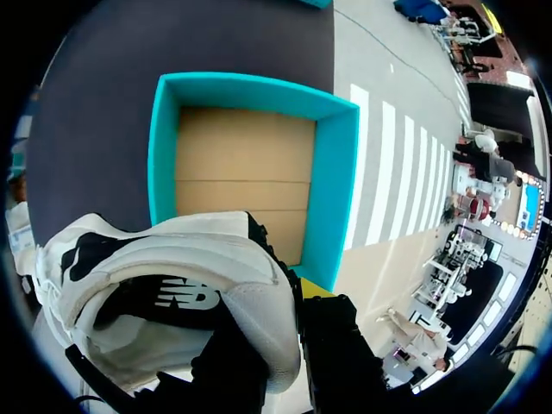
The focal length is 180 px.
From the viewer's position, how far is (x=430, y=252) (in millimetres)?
2853

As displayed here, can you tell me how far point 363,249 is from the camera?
176.7cm

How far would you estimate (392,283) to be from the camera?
2.36m

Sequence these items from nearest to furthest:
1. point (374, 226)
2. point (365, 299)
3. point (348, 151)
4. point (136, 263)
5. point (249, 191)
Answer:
point (136, 263)
point (348, 151)
point (249, 191)
point (374, 226)
point (365, 299)

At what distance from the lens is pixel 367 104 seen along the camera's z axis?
1303 millimetres

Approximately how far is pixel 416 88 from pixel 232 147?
2.63m

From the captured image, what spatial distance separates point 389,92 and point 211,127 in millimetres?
1932

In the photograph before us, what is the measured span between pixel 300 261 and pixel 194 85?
438 millimetres

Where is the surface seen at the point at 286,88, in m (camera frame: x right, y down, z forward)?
(-0.001, -0.168, 0.206)

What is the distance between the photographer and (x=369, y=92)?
127.5 cm

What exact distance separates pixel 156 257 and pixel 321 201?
13.09 inches

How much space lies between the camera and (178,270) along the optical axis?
0.225 ft

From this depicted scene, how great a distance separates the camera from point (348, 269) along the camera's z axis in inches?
69.32

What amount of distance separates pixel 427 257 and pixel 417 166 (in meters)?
2.17

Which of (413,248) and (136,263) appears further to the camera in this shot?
(413,248)

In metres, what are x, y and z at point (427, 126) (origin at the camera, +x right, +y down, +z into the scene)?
(1.947, -1.199, 1.764)

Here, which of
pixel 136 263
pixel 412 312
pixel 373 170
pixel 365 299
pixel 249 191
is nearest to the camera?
pixel 136 263

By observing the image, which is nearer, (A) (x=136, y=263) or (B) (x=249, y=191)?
(A) (x=136, y=263)

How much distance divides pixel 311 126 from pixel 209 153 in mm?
224

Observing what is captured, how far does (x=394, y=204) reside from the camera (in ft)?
5.87

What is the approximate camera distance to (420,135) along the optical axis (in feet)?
5.67

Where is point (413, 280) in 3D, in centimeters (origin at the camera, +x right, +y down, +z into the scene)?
(254.3, 138.6, 284.3)

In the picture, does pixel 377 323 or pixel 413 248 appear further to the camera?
pixel 377 323
